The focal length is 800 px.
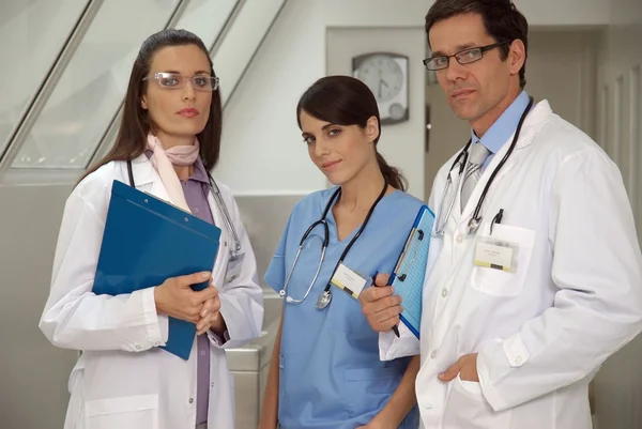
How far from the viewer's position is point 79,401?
1.73m

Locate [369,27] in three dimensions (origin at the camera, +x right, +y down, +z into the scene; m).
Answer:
(0.29, -1.12, 4.73)

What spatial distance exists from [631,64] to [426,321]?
3.02 meters

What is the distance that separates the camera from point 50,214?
8.79ft

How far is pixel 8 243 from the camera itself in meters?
2.36

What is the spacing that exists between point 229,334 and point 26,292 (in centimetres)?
97

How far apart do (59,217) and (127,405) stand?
1.23 meters

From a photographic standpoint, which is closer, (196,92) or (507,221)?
(507,221)

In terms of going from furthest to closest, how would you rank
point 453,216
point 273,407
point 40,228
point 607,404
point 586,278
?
point 607,404
point 40,228
point 273,407
point 453,216
point 586,278

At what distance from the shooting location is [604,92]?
17.5 ft

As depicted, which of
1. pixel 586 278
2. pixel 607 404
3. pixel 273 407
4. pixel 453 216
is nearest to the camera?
pixel 586 278

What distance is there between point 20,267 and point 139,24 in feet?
3.18

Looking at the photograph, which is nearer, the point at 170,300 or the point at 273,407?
the point at 170,300

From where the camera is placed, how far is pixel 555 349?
4.73 feet

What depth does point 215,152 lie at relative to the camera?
2033 millimetres

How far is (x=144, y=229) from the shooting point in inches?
63.3

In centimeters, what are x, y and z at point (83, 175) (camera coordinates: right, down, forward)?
(-53, -9, 179)

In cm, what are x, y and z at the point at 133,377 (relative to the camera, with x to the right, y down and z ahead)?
(-41, 35, 173)

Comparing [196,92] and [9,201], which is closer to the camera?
[196,92]

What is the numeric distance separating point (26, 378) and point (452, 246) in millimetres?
1520

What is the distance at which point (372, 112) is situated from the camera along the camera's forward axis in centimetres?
199

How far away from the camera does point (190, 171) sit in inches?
77.0

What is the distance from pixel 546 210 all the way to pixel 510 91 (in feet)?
1.08
